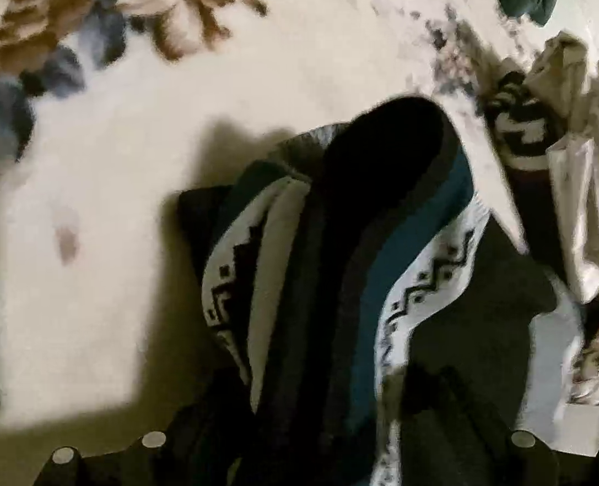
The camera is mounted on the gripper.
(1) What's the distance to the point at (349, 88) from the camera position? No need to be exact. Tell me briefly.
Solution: 16 centimetres from the camera.
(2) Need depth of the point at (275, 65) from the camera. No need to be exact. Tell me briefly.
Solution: Around 14 centimetres.
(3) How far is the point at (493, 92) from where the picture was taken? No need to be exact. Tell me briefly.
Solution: That's 32 centimetres.
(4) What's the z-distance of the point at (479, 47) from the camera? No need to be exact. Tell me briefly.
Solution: It's roughly 33 centimetres from the lens.
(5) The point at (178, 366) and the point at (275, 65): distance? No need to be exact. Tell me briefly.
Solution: Roughly 13 centimetres in a straight line.
